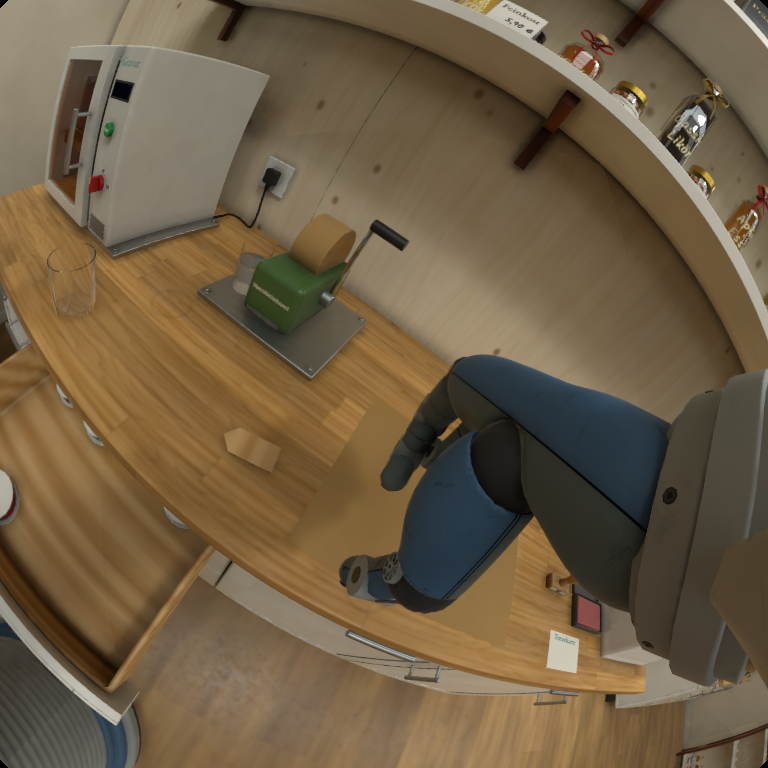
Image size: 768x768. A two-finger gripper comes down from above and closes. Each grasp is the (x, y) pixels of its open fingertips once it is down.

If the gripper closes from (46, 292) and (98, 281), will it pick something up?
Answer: Yes

